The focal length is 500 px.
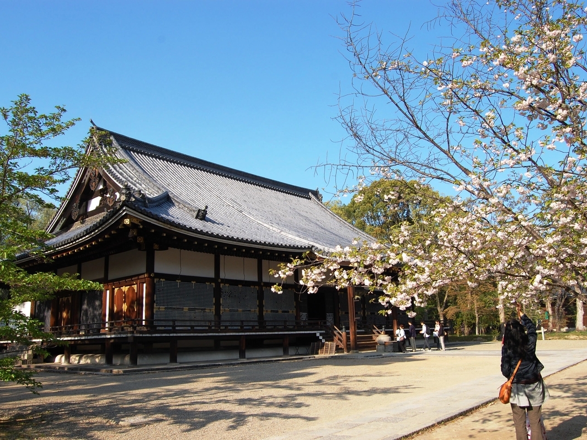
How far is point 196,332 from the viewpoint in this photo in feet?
55.7

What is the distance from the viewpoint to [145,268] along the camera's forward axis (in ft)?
55.9

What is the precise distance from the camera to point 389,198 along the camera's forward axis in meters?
7.58

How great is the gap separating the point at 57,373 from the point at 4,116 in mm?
10908

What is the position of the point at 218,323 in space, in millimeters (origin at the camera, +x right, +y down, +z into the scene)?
(-2700, 3736, 17995)

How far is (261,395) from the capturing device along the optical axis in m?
9.92

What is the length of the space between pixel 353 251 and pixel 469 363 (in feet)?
35.1

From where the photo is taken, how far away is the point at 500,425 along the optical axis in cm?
677

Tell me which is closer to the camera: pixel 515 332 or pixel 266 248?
pixel 515 332

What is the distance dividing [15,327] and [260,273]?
13.0 m

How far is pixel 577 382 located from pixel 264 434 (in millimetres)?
7461

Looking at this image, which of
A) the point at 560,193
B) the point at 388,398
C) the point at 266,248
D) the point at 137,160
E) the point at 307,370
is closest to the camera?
the point at 560,193

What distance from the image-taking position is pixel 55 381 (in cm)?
1388

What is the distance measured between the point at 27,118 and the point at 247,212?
16.3 metres

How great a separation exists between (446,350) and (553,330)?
22.9m

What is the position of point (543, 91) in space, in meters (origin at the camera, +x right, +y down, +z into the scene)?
(2.84, -1.47, 5.59)

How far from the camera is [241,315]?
19428mm

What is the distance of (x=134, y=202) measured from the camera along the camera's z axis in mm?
15742

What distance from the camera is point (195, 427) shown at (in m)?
7.13

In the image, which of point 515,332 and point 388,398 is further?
point 388,398

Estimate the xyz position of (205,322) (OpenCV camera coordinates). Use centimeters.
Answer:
(-314, 366, 1793)

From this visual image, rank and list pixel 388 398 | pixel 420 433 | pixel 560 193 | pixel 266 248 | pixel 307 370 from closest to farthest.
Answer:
pixel 560 193, pixel 420 433, pixel 388 398, pixel 307 370, pixel 266 248

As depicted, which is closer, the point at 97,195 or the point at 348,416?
the point at 348,416
